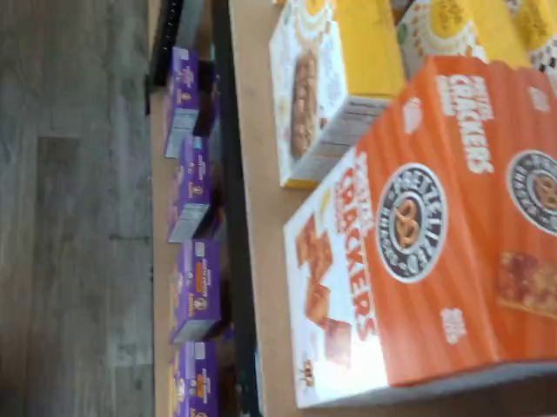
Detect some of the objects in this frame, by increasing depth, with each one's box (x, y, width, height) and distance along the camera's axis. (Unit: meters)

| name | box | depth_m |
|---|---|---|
| orange cracker box | [285, 56, 272, 351] | 0.232 |
| yellow and white box | [270, 0, 134, 189] | 0.343 |
| purple box | [171, 341, 47, 76] | 0.798 |
| purple box | [171, 239, 50, 105] | 0.853 |
| purple box | [168, 135, 43, 107] | 0.908 |
| purple box | [164, 47, 35, 111] | 0.971 |

